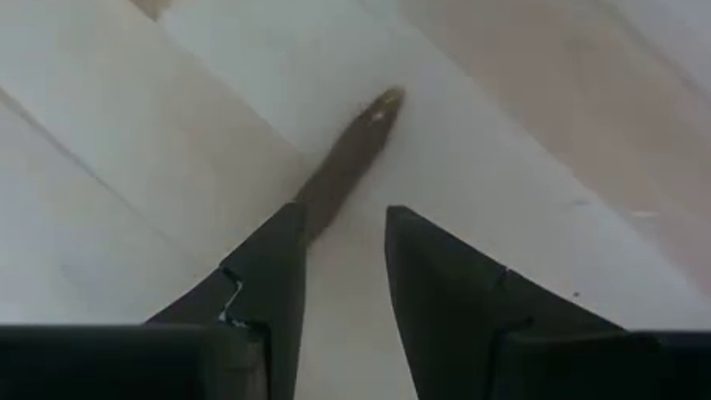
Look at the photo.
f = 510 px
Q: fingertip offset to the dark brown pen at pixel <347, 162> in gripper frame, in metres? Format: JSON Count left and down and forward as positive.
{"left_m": -0.002, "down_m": -0.003, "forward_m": 0.026}
